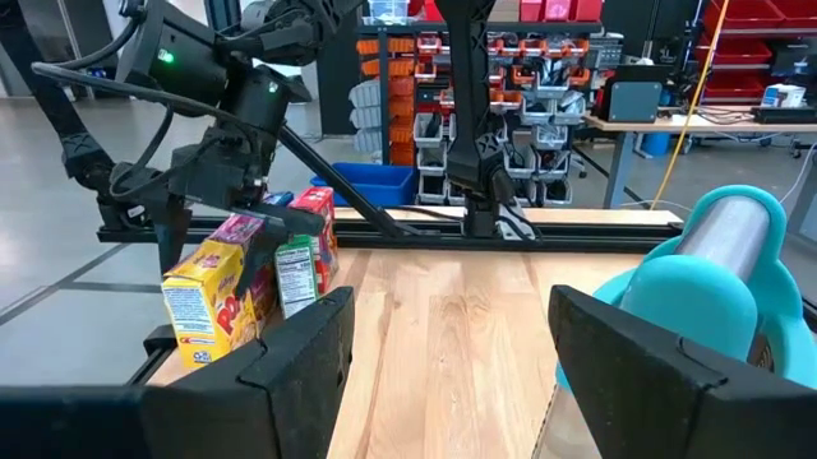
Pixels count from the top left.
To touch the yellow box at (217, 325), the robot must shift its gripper 7.3 in to the left, 6.1 in down and 8.7 in forward.
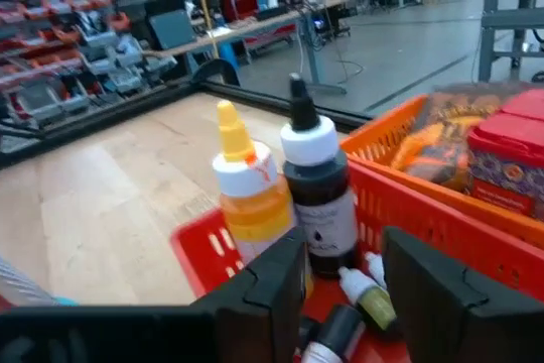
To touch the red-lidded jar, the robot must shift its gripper 3.3 in to the right, 0.9 in up and 1.4 in forward.
